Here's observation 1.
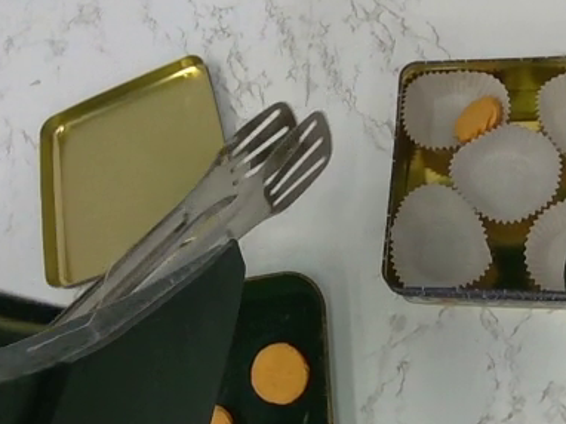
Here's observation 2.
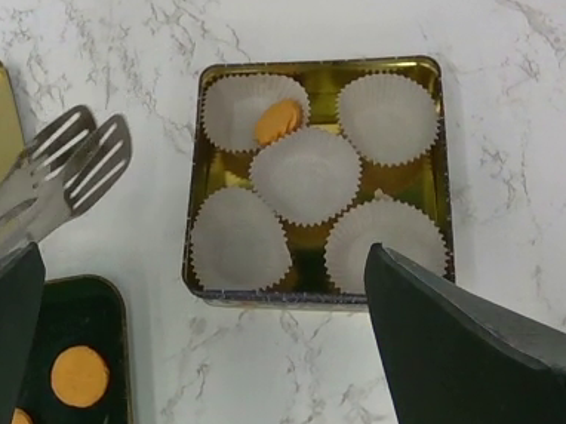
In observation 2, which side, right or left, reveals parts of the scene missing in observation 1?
right
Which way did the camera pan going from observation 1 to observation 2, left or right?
right
